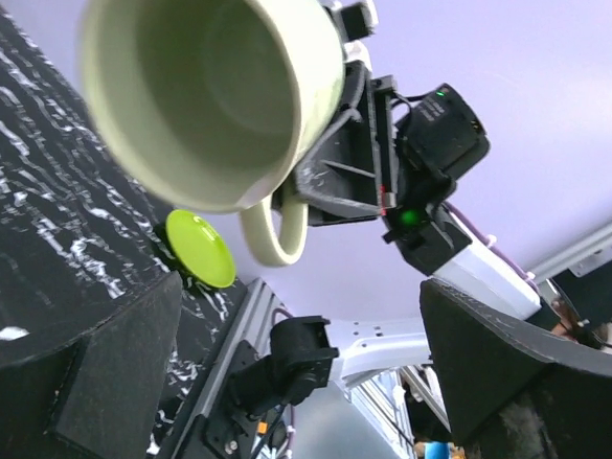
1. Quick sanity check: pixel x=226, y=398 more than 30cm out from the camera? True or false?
true
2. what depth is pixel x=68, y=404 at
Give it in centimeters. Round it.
8cm
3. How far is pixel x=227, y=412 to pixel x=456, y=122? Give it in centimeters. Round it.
41cm
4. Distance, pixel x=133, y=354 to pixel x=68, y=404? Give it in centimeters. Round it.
3cm
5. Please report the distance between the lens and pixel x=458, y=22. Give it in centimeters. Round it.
66cm
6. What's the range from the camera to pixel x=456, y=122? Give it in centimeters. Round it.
32cm
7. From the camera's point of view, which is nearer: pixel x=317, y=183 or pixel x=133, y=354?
pixel x=133, y=354
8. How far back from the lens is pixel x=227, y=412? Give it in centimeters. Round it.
49cm
